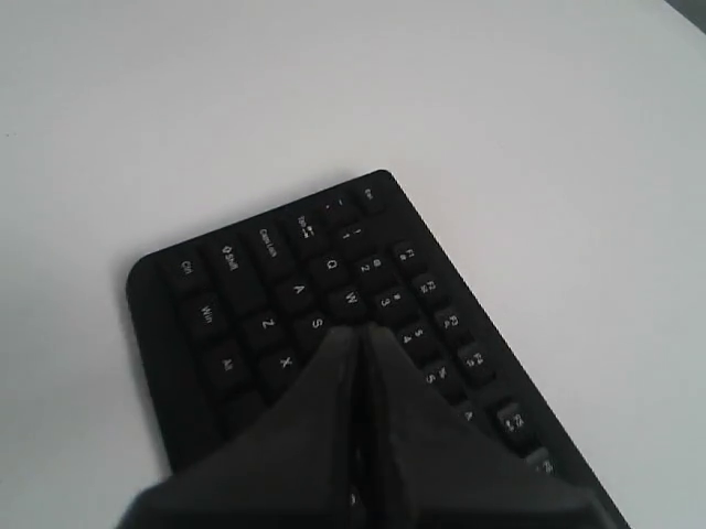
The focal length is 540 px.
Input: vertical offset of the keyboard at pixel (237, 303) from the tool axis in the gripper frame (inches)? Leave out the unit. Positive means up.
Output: -1.3
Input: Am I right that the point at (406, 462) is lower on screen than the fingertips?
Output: yes
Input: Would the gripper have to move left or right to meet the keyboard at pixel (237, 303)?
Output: left
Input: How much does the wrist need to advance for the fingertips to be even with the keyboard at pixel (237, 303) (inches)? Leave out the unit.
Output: 4.3
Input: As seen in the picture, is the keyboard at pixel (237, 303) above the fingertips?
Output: yes
